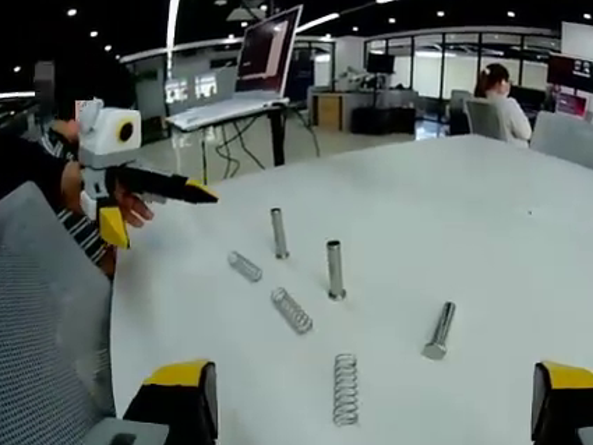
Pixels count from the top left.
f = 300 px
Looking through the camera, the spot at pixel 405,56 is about four hundred seventy-two centimetres away.
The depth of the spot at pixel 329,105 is four hundred seventy-three centimetres.
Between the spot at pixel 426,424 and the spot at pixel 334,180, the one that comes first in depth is the spot at pixel 426,424.
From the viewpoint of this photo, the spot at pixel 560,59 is two hundred ten centimetres away.
